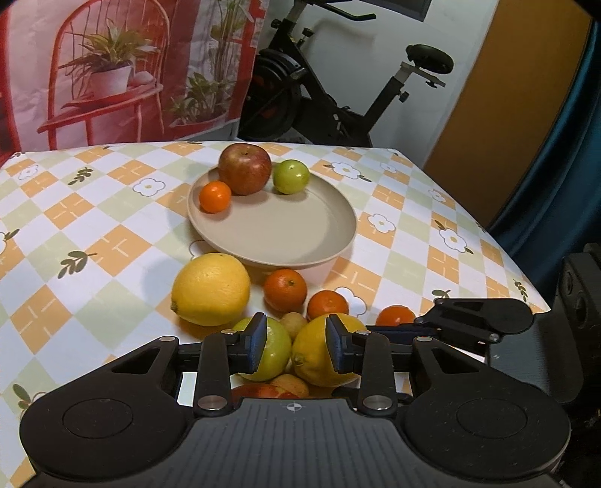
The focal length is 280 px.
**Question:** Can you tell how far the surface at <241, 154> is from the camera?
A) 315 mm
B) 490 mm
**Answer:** A) 315 mm

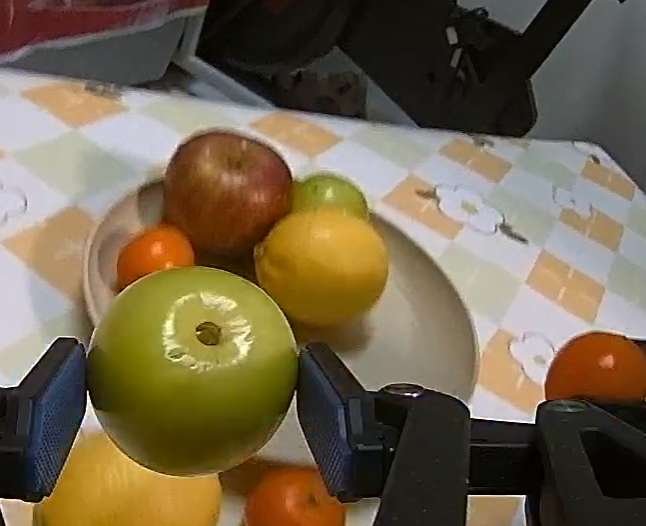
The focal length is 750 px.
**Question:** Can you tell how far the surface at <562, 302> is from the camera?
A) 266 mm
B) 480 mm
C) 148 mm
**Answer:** B) 480 mm

